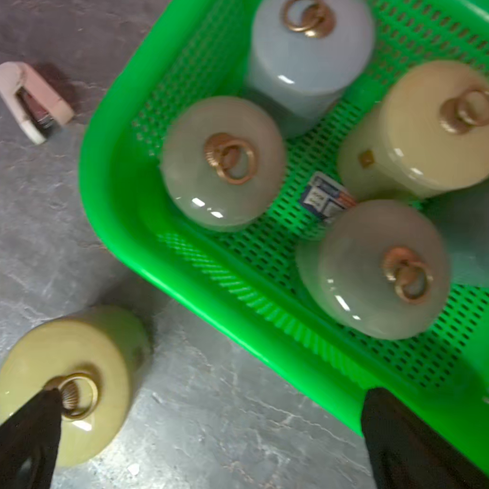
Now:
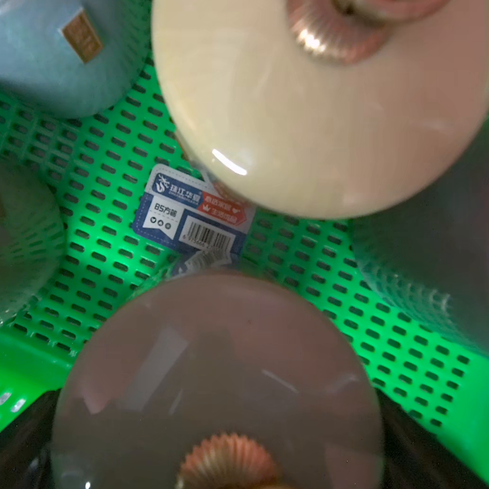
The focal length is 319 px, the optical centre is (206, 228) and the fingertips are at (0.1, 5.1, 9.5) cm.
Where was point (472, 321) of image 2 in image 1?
out of view
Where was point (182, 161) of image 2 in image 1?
[331, 172]
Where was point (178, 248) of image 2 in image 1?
[320, 217]
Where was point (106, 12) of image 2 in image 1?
[339, 99]
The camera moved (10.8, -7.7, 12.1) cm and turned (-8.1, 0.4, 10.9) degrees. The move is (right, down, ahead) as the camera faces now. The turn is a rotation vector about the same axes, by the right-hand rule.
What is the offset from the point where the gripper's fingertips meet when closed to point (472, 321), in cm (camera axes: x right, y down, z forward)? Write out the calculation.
Same point in image 1: out of view, so can't triangulate
Depth by eye ≈ 8.6 cm
Right of the camera = (x - centre x) × depth / focal length = (472 - 206) × 8.6 / 319 = 7.2 cm
Down from the camera = (y - centre y) × depth / focal length = (321 - 228) × 8.6 / 319 = 2.5 cm
From the fingertips = (right, down, depth) - fingertips = (7.2, 2.5, 8.6) - (0.1, 5.1, 9.5) = (7.1, -2.6, -0.9) cm
Between the fingers? no
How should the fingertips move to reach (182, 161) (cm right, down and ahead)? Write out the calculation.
Same point in image 1: (331, 172)
Lens distortion: small
Without the rotation = (331, 172) rotated by (8.1, -0.4, -10.9) degrees = (316, 101)
Shift in x = 316 - 182 = 134 px
Pixels from centre = 316 - 206 = 110 px
Depth = (focal length × move right - pixels from centre × move ahead) / shift = (319 × 10.8 - 110 × 12.1) / 134 = (3445.2 - 1331) / 134 = 2114.2 / 134 = 15.8 cm
Right of the camera ≈ -1.2 cm
Down from the camera ≈ -3.1 cm
From the fingertips = (right, down, depth) - fingertips = (-1.2, -3.1, 15.8) - (0.1, 5.1, 9.5) = (-1.3, -8.2, 6.3) cm
Between the fingers? no
